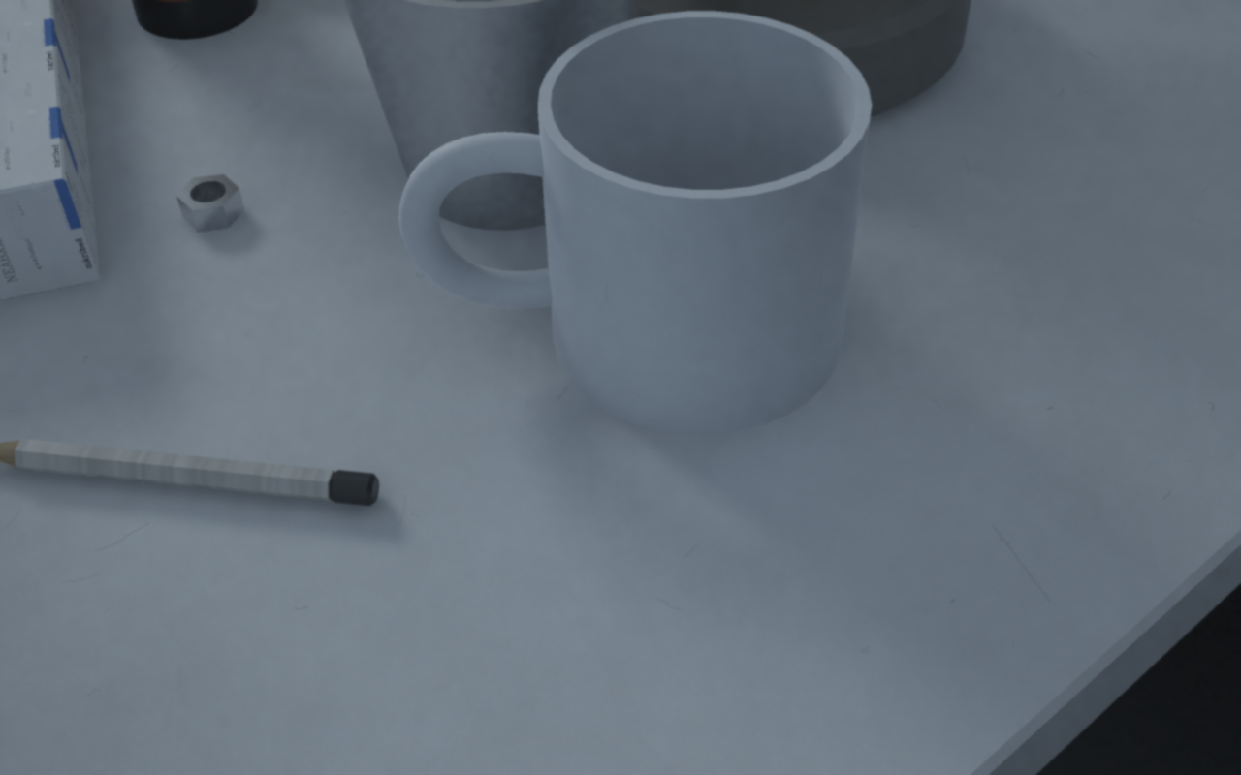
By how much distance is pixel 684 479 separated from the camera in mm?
361

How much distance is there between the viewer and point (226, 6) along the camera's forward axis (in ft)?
1.673

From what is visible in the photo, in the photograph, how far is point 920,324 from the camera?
40.0cm

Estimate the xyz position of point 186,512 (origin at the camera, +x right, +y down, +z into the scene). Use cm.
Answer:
(-10.6, 3.1, 35.6)

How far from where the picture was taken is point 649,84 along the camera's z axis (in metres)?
0.385

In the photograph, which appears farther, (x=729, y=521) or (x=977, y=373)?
(x=977, y=373)

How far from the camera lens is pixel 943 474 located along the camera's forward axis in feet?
1.184

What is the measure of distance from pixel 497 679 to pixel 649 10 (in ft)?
0.750

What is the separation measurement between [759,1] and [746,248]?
0.510ft

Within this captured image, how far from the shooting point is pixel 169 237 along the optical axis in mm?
433

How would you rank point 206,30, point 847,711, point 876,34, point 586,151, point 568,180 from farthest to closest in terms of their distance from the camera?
point 206,30
point 876,34
point 586,151
point 568,180
point 847,711

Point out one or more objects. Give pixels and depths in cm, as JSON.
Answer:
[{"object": "mug", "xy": [676, 262], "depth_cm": 33.3}]

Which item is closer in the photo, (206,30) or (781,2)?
(781,2)

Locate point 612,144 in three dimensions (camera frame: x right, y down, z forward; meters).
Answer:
(-0.002, -0.065, 0.391)

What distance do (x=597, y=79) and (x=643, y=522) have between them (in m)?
0.114

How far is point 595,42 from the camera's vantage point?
1.200ft

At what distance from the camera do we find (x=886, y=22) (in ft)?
1.468

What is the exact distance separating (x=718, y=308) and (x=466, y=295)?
2.90 inches
